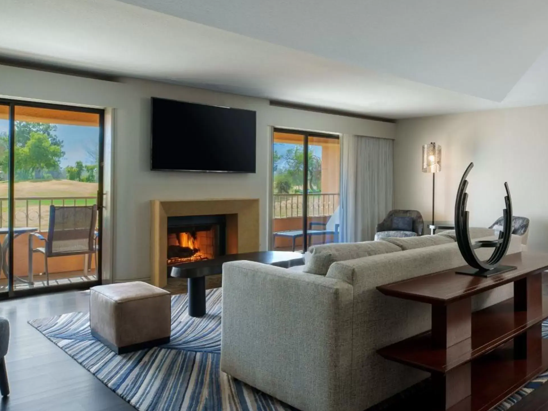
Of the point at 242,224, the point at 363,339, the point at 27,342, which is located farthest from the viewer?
the point at 242,224

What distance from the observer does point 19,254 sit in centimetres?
527

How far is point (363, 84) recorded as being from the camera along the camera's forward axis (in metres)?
5.37

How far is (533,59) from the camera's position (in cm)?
467

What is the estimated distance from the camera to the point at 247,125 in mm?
6404

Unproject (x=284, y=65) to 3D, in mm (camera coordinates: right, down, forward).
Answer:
(109, -1406, 4653)

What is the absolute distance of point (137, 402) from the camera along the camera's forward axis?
2737 millimetres

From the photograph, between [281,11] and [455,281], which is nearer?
[455,281]

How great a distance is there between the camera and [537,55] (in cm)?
458

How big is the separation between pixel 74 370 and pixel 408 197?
21.0 feet

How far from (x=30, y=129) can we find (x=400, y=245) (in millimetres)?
4183

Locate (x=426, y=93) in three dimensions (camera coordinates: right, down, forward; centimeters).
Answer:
(195, -143, 575)

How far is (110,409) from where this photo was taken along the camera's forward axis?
8.79 ft

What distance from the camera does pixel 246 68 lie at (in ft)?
16.0

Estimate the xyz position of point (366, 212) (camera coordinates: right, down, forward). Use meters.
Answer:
(1.64, 0.12, 8.12)

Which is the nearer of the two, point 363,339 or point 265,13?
point 363,339

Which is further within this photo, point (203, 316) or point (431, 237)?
point (203, 316)

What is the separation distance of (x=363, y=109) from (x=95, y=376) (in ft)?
18.2

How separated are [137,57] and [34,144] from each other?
1.58 meters

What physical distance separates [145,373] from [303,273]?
1314 mm

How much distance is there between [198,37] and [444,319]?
2886 mm

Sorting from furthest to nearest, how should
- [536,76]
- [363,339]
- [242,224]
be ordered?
1. [242,224]
2. [536,76]
3. [363,339]

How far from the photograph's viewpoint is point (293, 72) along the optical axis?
4.93 metres
